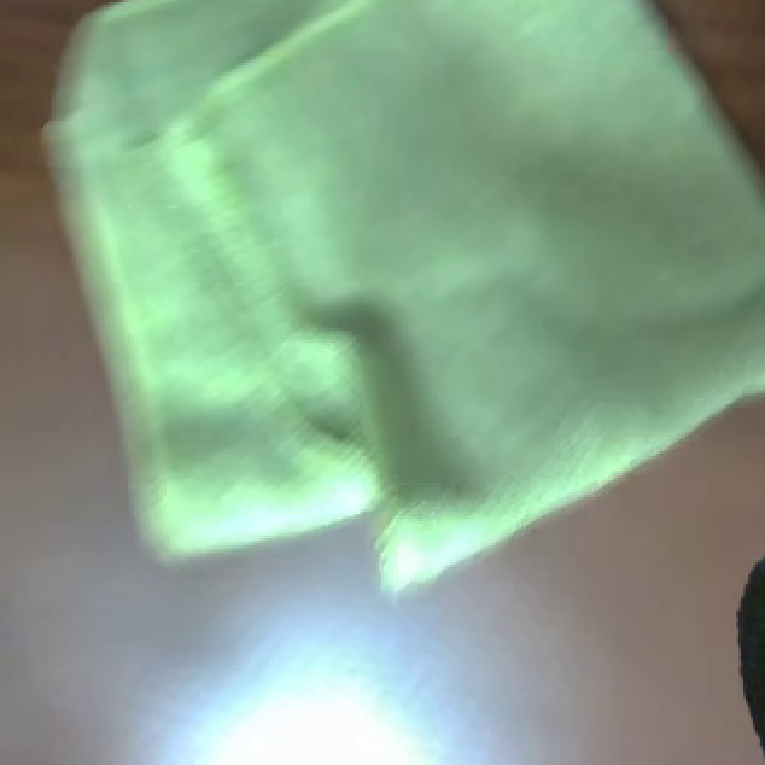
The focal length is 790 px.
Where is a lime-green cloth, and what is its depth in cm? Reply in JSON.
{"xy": [447, 271], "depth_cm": 21.2}
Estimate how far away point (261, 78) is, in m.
0.222
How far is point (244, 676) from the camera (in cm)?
22.0
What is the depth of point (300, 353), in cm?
21.4
